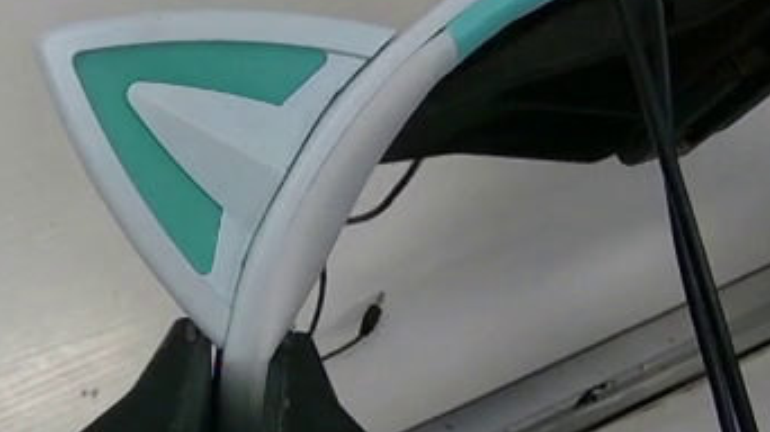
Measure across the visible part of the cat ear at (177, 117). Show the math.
True size ≈ 4.0 cm
Opposite edges: (41, 42), (285, 177)
Size in the image = √((285 - 41)² + (177 - 42)²) = 279 px
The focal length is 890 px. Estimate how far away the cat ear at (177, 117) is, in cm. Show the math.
Distance from the camera = focal length × true size / size in the image = 890 × 4.0 / 279 = 12.8 cm
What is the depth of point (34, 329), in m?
0.463
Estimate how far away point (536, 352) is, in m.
0.497
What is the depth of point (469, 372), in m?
0.490
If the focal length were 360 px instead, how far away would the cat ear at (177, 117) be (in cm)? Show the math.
Distance from the camera = focal length × true size / size in the image = 360 × 4.0 / 279 = 5.2 cm
